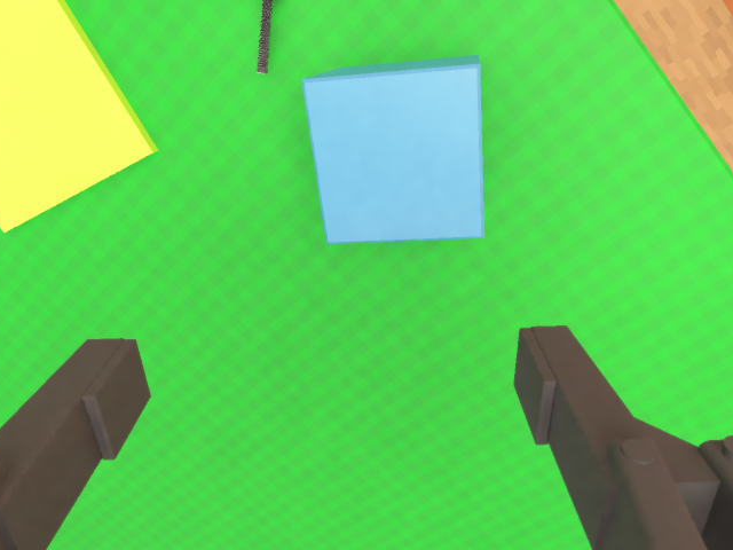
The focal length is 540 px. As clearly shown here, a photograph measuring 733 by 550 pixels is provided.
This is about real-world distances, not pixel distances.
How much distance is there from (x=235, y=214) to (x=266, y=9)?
3.71 inches

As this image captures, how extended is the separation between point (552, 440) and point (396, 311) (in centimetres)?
17.7

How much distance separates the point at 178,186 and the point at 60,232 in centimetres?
7.5

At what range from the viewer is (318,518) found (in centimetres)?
34.8

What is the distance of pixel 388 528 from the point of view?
341mm

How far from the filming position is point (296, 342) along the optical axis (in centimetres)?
29.4

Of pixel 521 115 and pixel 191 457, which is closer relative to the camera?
pixel 521 115

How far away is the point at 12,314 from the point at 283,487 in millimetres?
187

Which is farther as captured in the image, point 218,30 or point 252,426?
point 252,426

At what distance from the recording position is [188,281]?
0.951 ft

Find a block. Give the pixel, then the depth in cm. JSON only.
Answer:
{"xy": [399, 150], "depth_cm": 18.3}

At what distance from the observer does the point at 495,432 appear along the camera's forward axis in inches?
11.65

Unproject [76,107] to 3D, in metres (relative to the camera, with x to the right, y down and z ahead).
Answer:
(-0.132, -0.076, 0.255)

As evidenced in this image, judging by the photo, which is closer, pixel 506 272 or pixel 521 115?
pixel 521 115

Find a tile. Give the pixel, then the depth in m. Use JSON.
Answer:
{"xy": [18, 102], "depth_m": 0.259}

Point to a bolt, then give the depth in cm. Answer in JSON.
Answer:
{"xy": [265, 37], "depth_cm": 22.4}

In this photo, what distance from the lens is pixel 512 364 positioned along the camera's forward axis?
10.88 inches

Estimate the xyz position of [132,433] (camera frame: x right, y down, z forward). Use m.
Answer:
(-0.144, 0.098, 0.344)

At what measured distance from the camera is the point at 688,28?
2.986 feet

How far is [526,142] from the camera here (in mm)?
230
